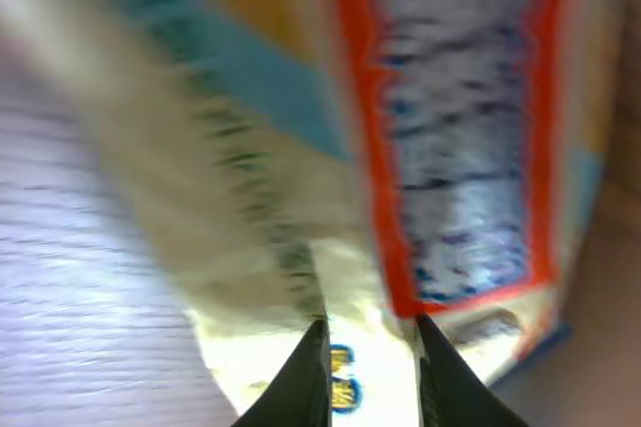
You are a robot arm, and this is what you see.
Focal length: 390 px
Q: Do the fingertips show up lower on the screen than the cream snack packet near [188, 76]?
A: yes
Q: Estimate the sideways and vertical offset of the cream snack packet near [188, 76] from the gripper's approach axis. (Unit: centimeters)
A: 4 cm to the left, 6 cm up
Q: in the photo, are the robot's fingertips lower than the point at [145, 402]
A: no
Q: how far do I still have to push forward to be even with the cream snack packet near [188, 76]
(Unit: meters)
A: 0.02 m
